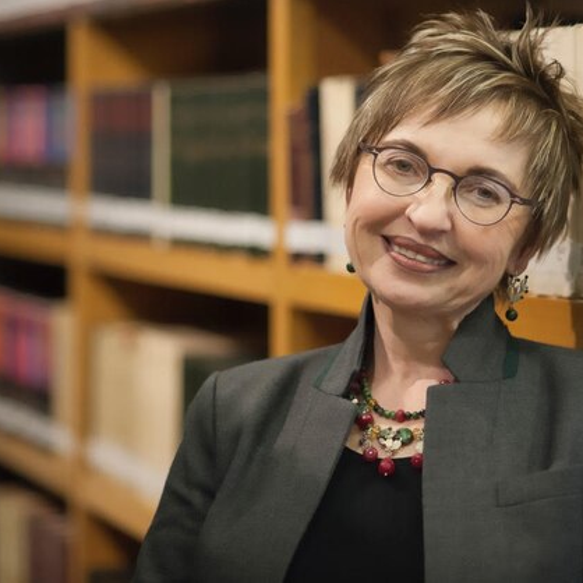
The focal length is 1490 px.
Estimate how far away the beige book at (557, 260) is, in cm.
201.6
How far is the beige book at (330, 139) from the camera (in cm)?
252.3
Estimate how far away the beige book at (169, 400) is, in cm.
322.1
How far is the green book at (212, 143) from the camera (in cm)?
296.7
